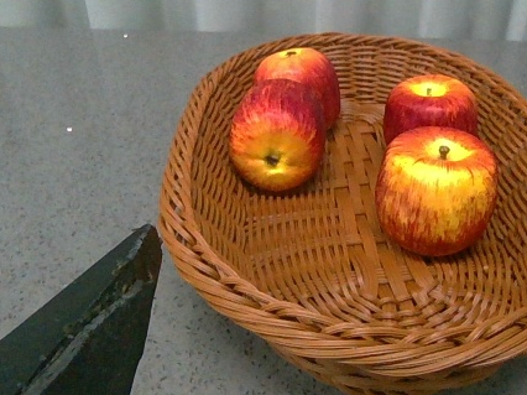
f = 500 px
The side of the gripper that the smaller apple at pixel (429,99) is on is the right.
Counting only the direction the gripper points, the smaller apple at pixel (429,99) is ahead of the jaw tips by 22.2 centimetres.
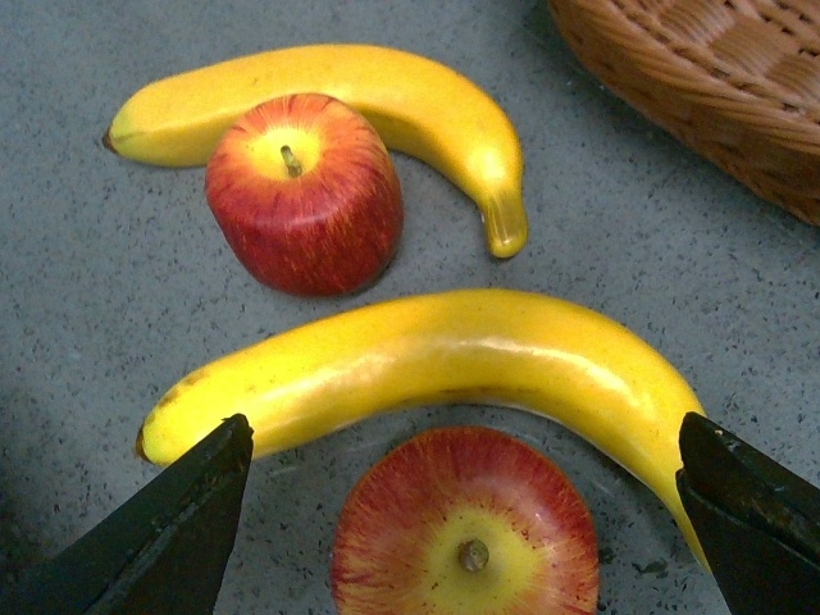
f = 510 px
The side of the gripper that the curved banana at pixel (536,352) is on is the right.
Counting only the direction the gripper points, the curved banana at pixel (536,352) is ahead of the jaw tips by 5.5 centimetres.
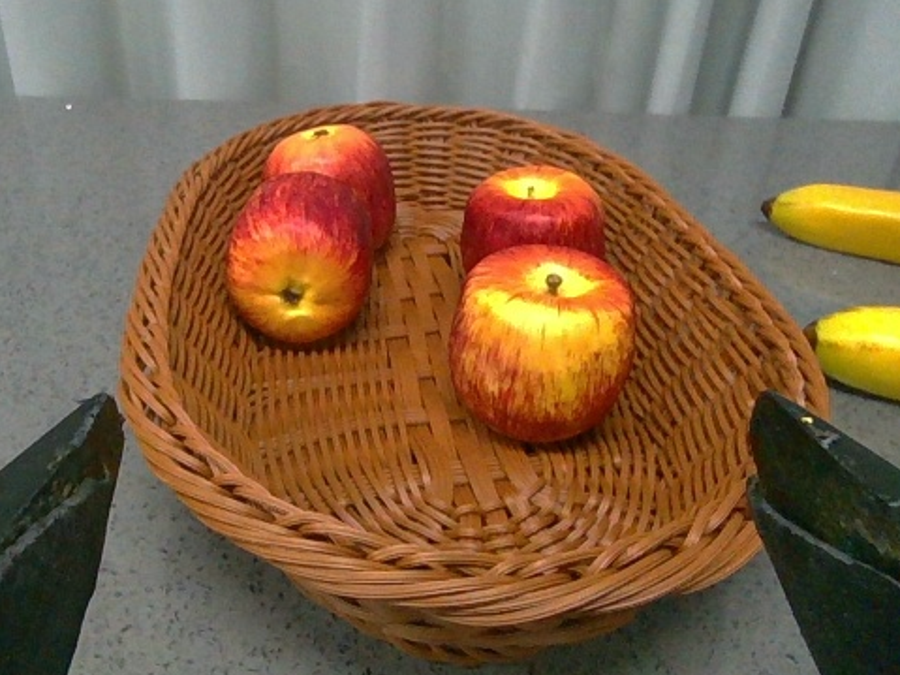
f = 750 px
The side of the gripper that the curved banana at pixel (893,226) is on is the right.
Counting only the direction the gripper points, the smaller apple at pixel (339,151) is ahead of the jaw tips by 27.1 centimetres.
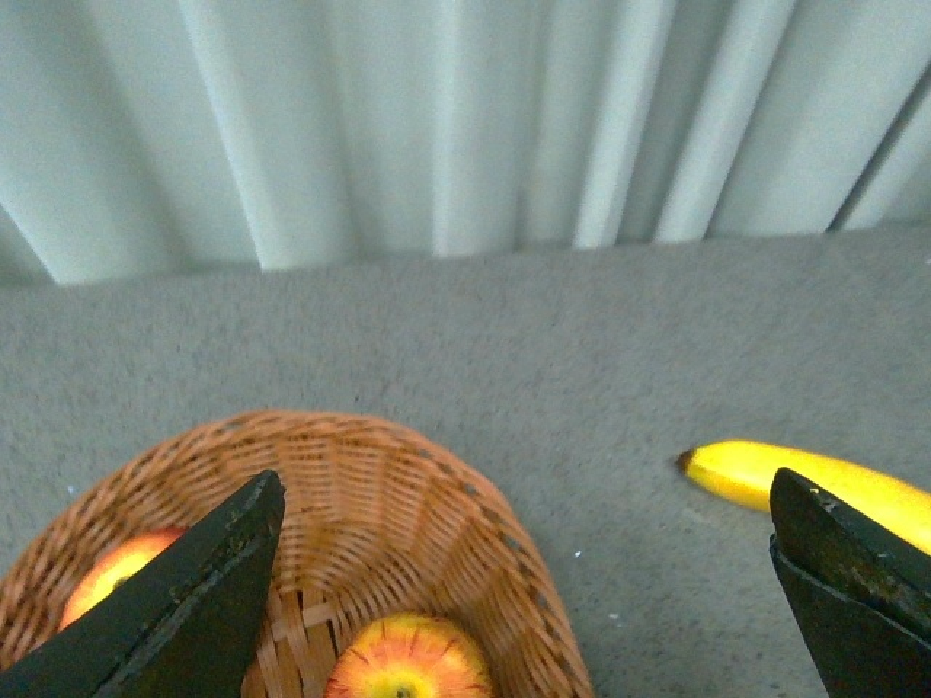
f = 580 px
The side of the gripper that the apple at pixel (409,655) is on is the left.
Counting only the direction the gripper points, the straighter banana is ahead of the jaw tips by 17.0 centimetres.
